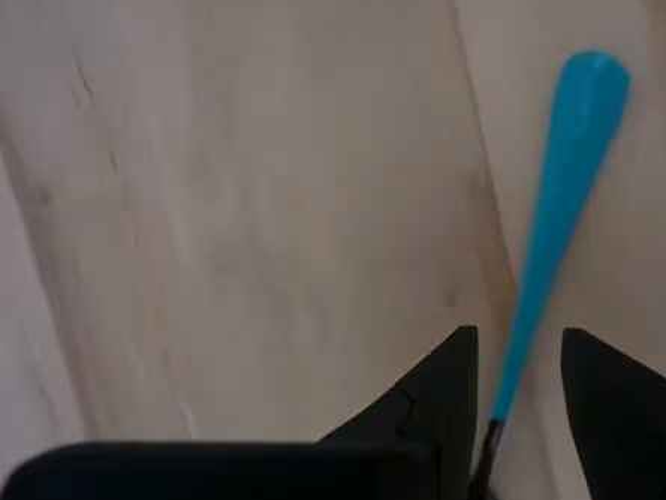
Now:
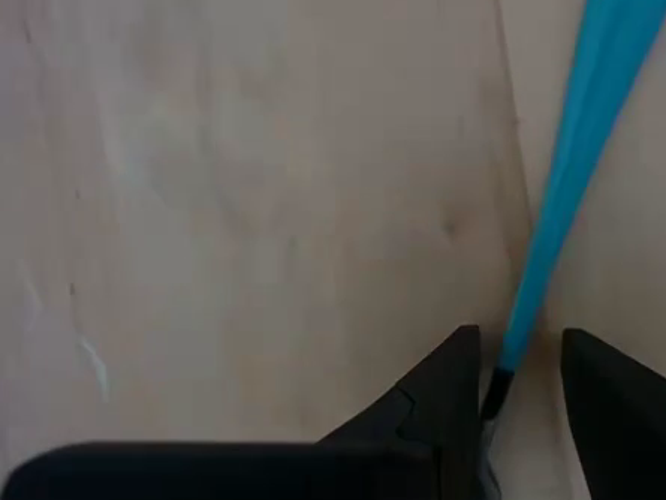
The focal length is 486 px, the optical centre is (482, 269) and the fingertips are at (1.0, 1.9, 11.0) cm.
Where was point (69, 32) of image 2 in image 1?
[144, 157]
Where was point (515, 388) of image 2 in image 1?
[508, 429]
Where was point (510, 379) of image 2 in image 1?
[503, 425]
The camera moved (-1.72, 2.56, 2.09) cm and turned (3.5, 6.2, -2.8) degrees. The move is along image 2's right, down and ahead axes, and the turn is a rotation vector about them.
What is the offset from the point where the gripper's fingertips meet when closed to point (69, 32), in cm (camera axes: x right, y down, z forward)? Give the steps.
In image 1: (144, 157)
Lens distortion: small
Corrected for the turn = (144, 157) rotated by (-3.5, -6.2, 2.8) degrees = (71, 161)
Parallax in y = 161 - 32 = 129 px
Pixels from centre = 161 - 269 = -108 px
Depth = (focal length * move down - pixels from centre * move ahead) / parallax = (486 * 2.56 - (-108) * 2.09) / 129 = (1244.16 - (-225.72)) / 129 = 1469.88 / 129 = 11.4 cm
Right of the camera = (x - centre x) * depth / focal length = (69 - 482) * 11.4 / 486 = -9.7 cm
Down from the camera = (y - centre y) * depth / focal length = (32 - 269) * 11.4 / 486 = -5.6 cm
From the fingertips = (right, down, depth) - fingertips = (-9.7, -5.6, 11.4) - (1.0, 1.9, 11.0) = (-10.7, -7.5, 0.4) cm
Is that point where the fingertips would close? no
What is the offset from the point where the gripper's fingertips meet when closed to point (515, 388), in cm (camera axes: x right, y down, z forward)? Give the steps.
In image 1: (508, 429)
Lens distortion: small
Corrected for the turn = (508, 429) rotated by (-3.5, -6.2, 2.8) degrees = (447, 463)
Parallax in y = 463 - 388 = 75 px
Pixels from centre = 463 - 269 = 194 px
Depth = (focal length * move down - pixels from centre * move ahead) / parallax = (486 * 2.56 - 194 * 2.09) / 75 = (1244.16 - 405.46) / 75 = 838.7 / 75 = 11.2 cm
Right of the camera = (x - centre x) * depth / focal length = (515 - 482) * 11.2 / 486 = 0.8 cm
Down from the camera = (y - centre y) * depth / focal length = (388 - 269) * 11.2 / 486 = 2.7 cm
From the fingertips = (right, down, depth) - fingertips = (0.8, 2.7, 11.2) - (1.0, 1.9, 11.0) = (-0.2, 0.8, 0.2) cm
Is that point where the fingertips would close? yes
